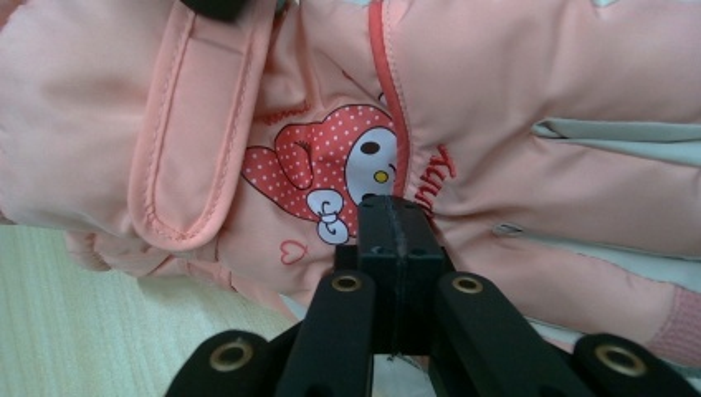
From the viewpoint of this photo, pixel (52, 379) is 0.134 m away.
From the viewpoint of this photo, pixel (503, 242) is 0.097 m away.
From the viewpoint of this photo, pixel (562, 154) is 0.085 m away.
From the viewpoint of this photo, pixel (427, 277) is 0.072 m away.
